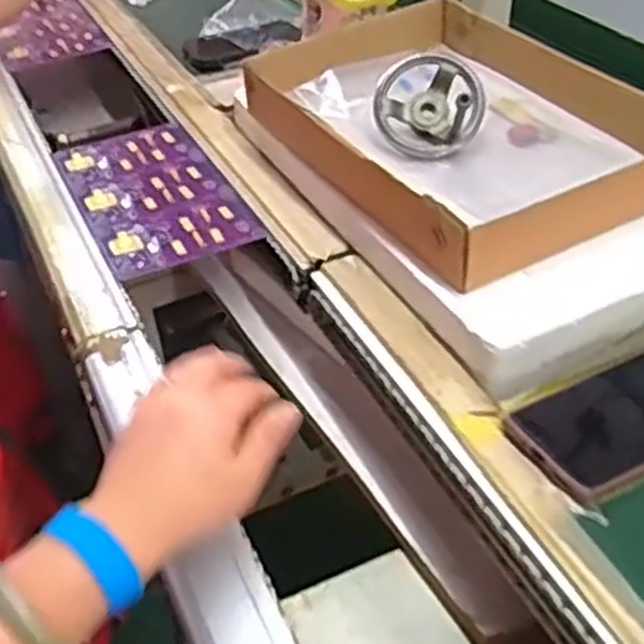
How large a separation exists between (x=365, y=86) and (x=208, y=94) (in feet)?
0.699

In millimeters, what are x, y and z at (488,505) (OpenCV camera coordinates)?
(103, 115, 523)

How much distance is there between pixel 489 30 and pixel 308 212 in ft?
0.947

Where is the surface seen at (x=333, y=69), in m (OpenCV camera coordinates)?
(0.010, -0.255, 0.834)

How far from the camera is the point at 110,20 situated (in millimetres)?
1166

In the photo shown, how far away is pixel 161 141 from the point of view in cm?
89.5

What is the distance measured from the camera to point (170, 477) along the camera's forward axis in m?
0.428

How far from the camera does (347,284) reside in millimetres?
678

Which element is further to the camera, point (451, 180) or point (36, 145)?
point (36, 145)

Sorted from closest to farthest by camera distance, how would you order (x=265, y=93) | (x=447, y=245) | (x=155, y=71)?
(x=447, y=245) < (x=265, y=93) < (x=155, y=71)

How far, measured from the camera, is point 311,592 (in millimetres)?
595

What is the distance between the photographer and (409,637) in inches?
22.52

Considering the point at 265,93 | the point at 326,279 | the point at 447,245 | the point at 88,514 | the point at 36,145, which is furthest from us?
the point at 36,145

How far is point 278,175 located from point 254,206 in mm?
53

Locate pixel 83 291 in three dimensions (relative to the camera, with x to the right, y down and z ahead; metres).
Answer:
(-0.200, -0.026, 0.675)

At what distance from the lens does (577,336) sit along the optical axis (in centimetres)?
59.2

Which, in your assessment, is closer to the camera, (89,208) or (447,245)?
(447,245)

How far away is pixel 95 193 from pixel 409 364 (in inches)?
15.59

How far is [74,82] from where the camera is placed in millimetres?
1299

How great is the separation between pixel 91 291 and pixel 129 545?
0.313 m

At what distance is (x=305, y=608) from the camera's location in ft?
1.927

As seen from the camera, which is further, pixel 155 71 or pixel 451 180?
pixel 155 71

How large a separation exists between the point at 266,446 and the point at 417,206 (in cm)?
23.5
